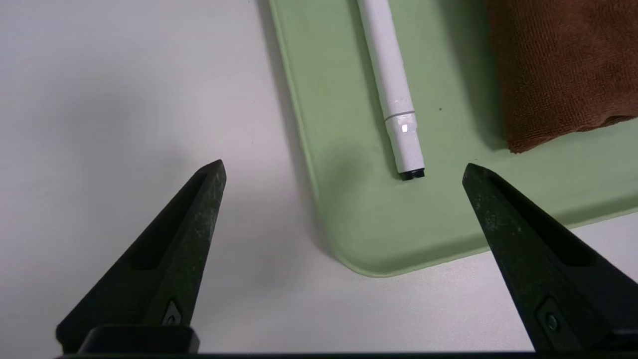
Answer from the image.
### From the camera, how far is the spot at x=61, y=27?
17.8 cm

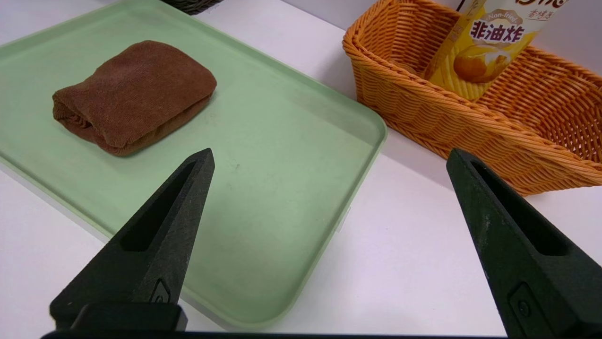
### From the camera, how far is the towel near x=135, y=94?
25.3 cm

